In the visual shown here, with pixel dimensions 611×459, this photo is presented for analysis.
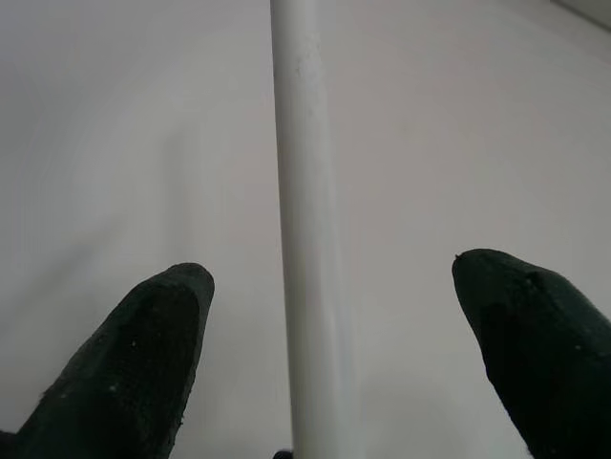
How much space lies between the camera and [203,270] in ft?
0.319

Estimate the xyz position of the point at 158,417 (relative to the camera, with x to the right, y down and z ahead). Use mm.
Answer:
(-26, 32, 67)

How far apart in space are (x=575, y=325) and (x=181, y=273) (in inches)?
3.01

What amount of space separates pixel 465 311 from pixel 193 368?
6.6 cm

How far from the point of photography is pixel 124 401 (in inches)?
2.37

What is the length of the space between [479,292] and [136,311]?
7.1 cm

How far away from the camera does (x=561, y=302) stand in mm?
66

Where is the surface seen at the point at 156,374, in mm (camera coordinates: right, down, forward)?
(-27, 25, 68)

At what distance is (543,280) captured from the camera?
70 mm

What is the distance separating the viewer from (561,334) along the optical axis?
2.49 inches

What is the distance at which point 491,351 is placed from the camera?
3.20 inches

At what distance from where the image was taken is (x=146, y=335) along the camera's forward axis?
2.73 inches

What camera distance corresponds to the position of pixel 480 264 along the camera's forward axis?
88 millimetres

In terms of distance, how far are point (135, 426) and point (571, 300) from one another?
0.244ft

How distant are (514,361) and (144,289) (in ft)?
0.239

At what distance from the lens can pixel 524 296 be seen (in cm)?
7.1

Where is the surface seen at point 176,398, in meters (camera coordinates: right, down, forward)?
(-0.025, 0.032, 0.073)
